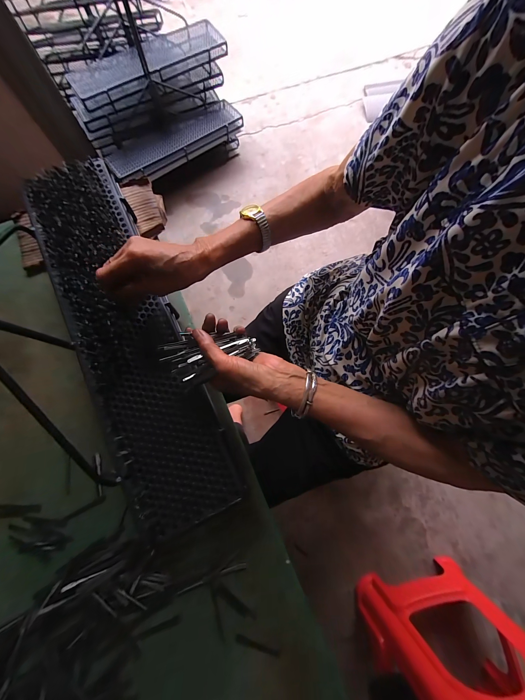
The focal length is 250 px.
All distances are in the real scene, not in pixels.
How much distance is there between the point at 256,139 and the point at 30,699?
1866mm

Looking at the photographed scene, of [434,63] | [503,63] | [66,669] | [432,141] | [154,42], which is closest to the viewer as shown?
[503,63]

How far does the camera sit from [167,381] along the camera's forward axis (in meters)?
0.359

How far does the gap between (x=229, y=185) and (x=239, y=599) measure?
4.813ft

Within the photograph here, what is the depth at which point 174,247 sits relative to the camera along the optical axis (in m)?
0.316

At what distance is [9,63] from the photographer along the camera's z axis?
2.664 feet

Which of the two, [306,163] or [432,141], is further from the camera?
[306,163]

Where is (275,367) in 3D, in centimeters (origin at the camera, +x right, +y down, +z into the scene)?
(1.5, 2.1, 29.7)

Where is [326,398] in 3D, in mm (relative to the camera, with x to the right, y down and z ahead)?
(74, 57, 293)

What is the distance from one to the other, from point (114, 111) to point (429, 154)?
1384 millimetres

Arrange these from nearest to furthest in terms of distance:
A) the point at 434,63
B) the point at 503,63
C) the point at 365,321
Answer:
the point at 503,63 < the point at 434,63 < the point at 365,321

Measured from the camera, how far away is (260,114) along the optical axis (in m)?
1.356

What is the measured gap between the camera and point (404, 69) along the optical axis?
57.72 inches

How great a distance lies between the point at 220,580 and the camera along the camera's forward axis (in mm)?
363

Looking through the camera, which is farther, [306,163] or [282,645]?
[306,163]

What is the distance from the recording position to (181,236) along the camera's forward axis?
1.175 meters

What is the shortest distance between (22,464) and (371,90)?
6.997 feet

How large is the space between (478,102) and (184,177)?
133.2cm

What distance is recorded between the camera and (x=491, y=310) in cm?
16.7

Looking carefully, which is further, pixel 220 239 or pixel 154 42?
pixel 154 42

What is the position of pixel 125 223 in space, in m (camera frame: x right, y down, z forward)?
(-0.230, -0.212, 0.421)

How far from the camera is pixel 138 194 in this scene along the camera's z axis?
502mm

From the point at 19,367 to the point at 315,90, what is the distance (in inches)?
74.41
